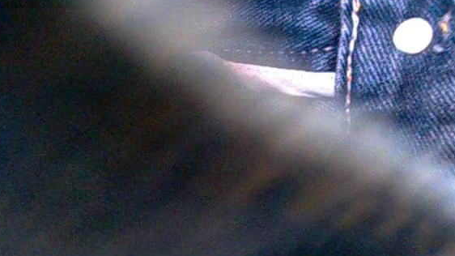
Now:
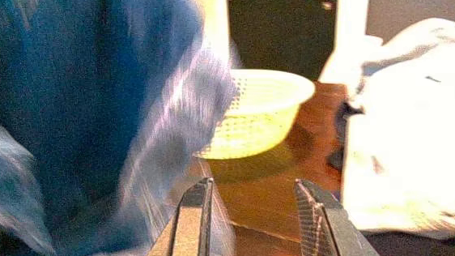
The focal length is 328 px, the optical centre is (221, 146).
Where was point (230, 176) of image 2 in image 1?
out of view
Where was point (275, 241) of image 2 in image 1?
out of view
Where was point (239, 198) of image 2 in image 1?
out of view
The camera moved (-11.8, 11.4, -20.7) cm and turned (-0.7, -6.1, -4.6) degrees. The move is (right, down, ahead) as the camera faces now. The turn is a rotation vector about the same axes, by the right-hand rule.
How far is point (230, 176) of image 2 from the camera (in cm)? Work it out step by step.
Same point in image 1: out of view, so can't triangulate
Estimated depth ≈ 40.2 cm
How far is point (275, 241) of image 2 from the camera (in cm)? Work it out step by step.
Same point in image 1: out of view, so can't triangulate
Estimated depth ≈ 30.2 cm
